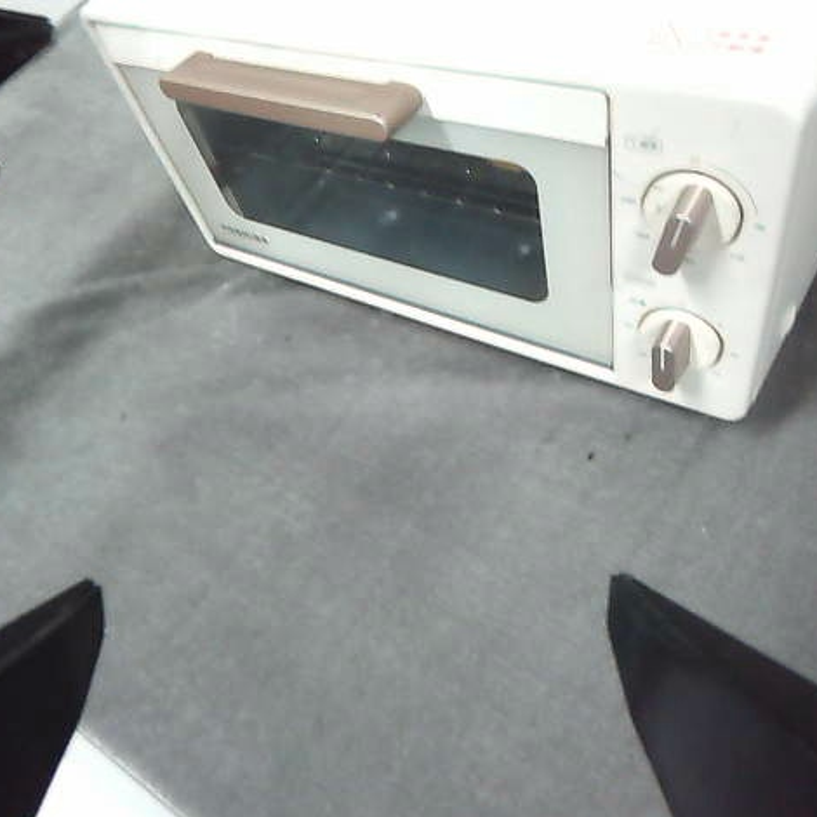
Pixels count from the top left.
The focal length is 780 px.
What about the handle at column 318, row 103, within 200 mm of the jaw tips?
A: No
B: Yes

A

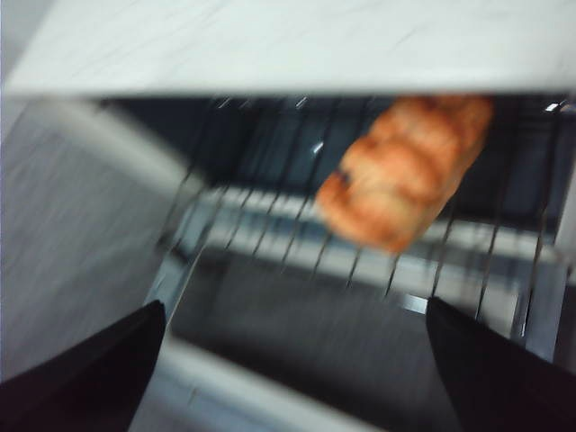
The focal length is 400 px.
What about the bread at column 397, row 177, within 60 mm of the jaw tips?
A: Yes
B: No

B

